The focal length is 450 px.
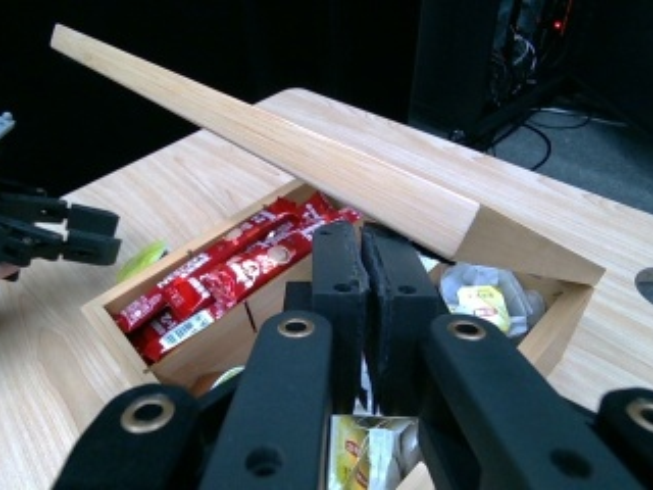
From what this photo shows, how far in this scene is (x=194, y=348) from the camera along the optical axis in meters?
0.266

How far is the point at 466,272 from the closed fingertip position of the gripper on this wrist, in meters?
0.199

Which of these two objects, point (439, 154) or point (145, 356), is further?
point (439, 154)

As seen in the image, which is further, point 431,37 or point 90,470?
point 431,37

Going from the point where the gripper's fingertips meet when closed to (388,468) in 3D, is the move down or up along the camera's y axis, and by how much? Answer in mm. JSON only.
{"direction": "down", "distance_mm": 97}

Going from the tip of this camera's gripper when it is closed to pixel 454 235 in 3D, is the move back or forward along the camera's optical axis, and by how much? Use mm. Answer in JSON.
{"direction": "back", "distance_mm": 28}

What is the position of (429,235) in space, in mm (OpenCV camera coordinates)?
(20, -2, 88)

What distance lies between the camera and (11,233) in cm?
30.1

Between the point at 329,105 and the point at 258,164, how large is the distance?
168mm

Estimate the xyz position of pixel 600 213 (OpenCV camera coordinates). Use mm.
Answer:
(259, -30, 420)

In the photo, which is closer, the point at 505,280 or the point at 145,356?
the point at 145,356

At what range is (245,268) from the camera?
0.289 meters

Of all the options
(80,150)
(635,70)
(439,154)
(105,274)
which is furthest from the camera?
(635,70)

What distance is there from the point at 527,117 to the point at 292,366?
6.600 feet

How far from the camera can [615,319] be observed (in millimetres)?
332

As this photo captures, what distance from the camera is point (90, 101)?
33.57 inches

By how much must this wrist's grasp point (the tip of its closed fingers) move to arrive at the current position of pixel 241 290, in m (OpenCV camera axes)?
(-0.061, 0.023, 0.169)

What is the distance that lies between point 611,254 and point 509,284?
6.38 inches

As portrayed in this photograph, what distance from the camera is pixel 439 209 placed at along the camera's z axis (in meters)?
0.086

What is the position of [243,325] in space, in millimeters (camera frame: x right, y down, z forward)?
(-54, 53, 289)

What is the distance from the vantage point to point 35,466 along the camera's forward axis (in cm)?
28.8

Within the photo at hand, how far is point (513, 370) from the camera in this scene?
0.061 meters

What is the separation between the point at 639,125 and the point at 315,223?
1.565 meters

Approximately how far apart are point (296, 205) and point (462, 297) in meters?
0.152

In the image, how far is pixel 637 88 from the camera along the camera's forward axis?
1443mm

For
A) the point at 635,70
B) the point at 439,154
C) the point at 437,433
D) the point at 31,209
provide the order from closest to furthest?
the point at 437,433
the point at 31,209
the point at 439,154
the point at 635,70

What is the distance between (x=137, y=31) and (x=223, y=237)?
73.8cm
